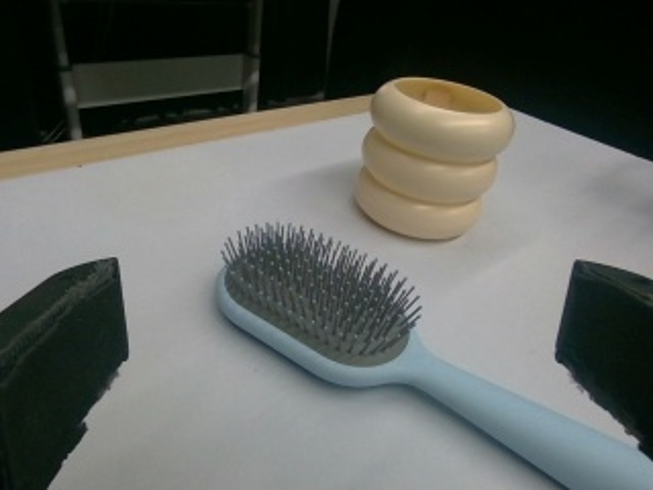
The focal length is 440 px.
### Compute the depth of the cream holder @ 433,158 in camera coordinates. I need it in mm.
That's 306 millimeters.

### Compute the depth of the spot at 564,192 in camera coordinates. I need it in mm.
That's 465 millimeters.

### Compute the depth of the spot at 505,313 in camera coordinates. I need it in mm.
That's 295 millimeters.

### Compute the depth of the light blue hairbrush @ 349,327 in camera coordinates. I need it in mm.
That's 225 millimeters.

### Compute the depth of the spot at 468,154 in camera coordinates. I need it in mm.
That's 301 millimeters.

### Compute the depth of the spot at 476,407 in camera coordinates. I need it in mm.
That's 210 millimeters.

